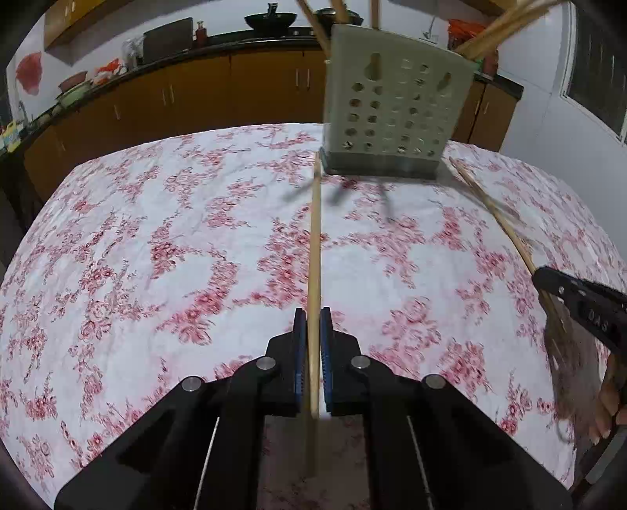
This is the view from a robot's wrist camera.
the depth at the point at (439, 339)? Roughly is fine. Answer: About 5 inches from the camera.
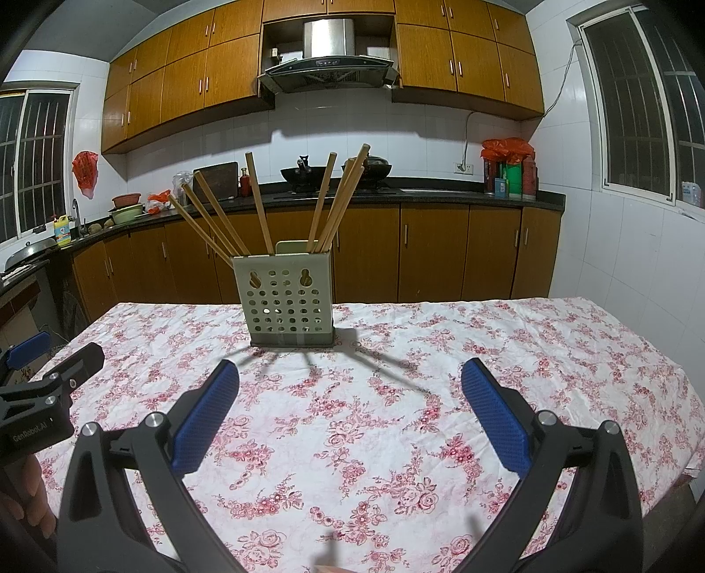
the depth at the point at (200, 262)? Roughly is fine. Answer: About 62 inches from the camera.
